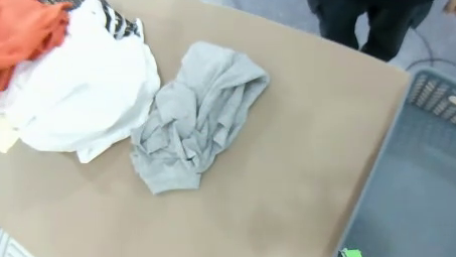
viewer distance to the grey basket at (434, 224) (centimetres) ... 52.4
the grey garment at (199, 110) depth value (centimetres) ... 55.9
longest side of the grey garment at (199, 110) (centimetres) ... 26.3
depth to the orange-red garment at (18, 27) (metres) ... 0.486
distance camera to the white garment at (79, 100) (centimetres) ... 51.8
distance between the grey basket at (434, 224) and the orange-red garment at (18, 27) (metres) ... 0.745
